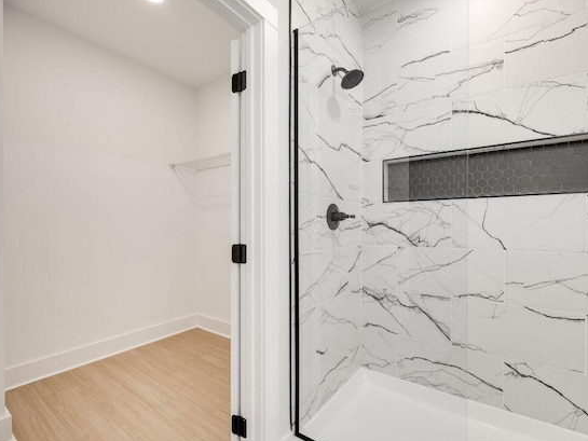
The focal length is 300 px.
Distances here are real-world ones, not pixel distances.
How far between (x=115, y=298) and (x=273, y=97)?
2.31 m

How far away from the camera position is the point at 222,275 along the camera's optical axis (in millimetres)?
2968

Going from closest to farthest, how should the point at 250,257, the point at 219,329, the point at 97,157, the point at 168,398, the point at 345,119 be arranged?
the point at 250,257, the point at 345,119, the point at 168,398, the point at 97,157, the point at 219,329

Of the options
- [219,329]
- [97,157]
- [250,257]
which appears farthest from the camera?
[219,329]

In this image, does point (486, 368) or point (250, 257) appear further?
point (486, 368)

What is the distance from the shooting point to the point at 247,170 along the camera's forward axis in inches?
49.8

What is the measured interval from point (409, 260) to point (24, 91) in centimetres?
274

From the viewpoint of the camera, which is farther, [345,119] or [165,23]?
[165,23]

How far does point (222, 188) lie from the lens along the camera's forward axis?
117 inches

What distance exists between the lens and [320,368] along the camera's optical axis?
150 cm

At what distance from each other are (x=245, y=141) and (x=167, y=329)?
7.97 feet

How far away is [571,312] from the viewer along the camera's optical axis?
4.38 ft

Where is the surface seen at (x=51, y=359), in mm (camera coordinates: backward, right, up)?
(-2269, -1739, -1005)

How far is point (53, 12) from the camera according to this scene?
2199 mm

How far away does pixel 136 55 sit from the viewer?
8.85 feet

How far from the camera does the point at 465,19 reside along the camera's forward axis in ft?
3.92

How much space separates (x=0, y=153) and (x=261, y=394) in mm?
1641

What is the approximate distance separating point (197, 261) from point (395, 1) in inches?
109

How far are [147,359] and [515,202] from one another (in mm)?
2814

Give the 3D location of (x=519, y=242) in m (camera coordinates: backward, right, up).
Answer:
(-1.45, 1.16, -0.11)

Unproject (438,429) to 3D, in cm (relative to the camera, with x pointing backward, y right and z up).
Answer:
(-123, 62, -89)

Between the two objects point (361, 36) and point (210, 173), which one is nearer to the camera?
point (361, 36)

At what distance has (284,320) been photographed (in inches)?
53.6
